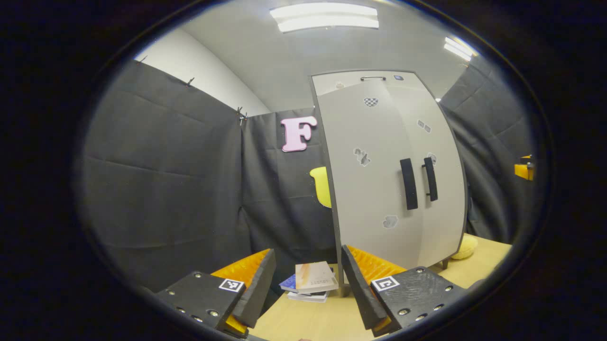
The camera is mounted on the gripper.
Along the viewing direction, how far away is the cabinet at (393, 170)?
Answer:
About 428 millimeters
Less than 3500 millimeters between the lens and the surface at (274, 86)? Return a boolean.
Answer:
True
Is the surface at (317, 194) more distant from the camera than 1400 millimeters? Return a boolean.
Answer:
False
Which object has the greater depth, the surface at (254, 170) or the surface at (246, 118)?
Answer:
The surface at (246, 118)
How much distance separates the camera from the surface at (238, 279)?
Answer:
About 77 millimeters
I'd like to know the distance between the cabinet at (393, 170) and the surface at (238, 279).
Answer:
About 498 millimeters
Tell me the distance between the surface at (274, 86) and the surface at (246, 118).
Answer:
About 1561 millimeters
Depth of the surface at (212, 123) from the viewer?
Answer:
About 953 millimeters
